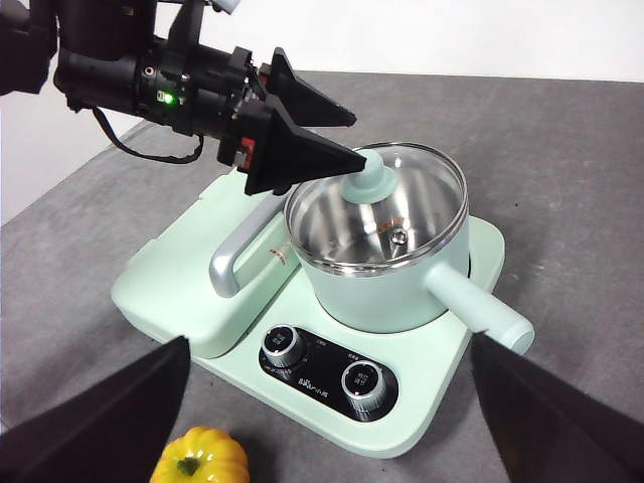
Test item: indicate whether the lid is located left or right of the gripper.
Answer: right
Robot, how far forward along the approach axis is the lid from your fingertips (cm)? Digits only.
Answer: 26.3
How far are the gripper fingertips from the yellow pumpkin (cm)? Digits only.
Answer: 29.6
